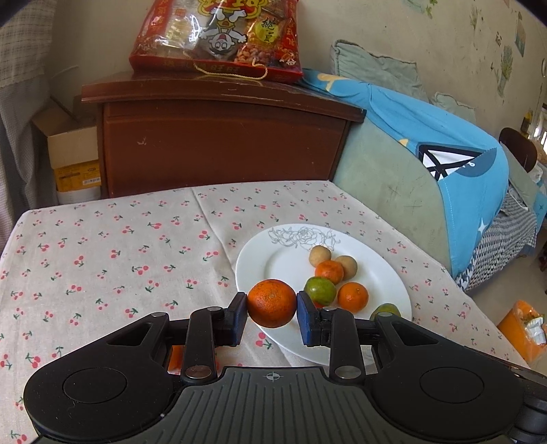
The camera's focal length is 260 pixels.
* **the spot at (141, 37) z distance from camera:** 14.2 inches.
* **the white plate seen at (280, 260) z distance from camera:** 11.3 inches.
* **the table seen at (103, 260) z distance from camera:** 9.1 inches.
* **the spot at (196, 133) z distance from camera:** 13.7 inches.
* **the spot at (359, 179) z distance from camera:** 18.7 inches.
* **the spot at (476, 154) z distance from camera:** 10.2 inches.
